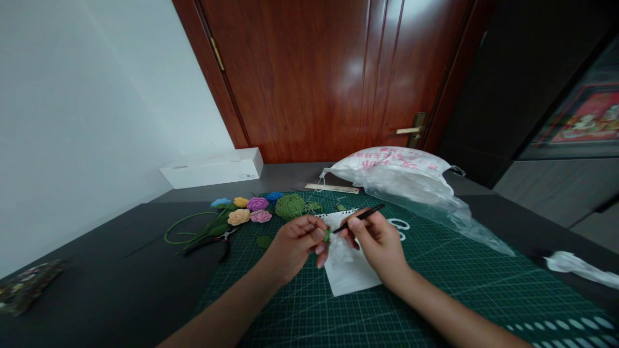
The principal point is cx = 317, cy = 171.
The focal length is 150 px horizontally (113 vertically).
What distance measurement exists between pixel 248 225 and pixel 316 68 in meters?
0.804

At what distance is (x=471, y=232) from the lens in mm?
258

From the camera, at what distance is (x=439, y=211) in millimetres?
275

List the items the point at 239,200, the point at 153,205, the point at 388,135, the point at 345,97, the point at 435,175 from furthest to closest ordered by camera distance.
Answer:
the point at 388,135 → the point at 345,97 → the point at 153,205 → the point at 239,200 → the point at 435,175

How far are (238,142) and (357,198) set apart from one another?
718 mm

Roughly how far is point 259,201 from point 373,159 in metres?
0.384

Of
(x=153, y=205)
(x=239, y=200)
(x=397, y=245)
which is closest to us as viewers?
(x=397, y=245)

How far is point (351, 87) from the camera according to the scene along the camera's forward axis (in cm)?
66.7

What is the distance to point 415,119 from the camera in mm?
725

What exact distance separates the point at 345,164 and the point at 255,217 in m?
0.326

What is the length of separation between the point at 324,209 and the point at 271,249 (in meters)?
0.249

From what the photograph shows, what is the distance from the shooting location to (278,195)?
0.501 m

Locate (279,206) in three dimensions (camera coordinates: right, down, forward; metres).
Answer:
(-0.101, 0.125, 0.412)

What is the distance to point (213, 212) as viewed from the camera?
0.464m

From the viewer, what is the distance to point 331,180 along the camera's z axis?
2.992 feet

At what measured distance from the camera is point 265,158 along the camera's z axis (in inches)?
35.69

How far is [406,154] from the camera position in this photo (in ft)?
1.581

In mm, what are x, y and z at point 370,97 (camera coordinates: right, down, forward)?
(240, -439, 689)

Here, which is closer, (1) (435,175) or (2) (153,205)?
(1) (435,175)

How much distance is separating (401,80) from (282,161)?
756 millimetres

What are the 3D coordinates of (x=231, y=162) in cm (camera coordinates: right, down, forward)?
(-34.7, -4.8, 62.2)

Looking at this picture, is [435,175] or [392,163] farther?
[392,163]

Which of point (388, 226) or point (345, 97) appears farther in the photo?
point (345, 97)
